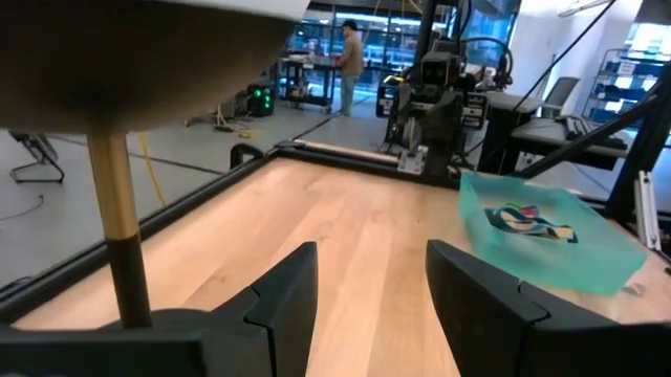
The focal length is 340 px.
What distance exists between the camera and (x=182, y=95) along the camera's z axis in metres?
0.115

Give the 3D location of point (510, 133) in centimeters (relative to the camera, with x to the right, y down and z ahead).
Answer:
(58.6, -20.1, 115.4)

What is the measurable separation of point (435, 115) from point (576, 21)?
579.9 cm

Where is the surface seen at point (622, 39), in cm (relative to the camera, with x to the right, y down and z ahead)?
(395.0, -213.1, 467.7)

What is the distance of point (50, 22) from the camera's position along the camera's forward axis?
2.98 inches

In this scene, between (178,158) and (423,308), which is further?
(178,158)

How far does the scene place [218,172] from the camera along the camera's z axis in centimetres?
293.5

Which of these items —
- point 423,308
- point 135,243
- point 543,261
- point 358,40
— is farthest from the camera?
point 358,40

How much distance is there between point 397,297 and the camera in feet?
1.235

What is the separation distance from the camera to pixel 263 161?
2.367ft

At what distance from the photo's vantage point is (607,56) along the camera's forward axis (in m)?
4.764

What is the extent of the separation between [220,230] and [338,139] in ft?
11.958

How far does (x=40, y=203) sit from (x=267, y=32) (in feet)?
9.144

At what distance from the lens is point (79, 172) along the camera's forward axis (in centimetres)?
266.9

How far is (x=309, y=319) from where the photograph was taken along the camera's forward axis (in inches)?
3.49

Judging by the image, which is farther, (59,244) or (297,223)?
(59,244)

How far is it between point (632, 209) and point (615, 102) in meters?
5.642
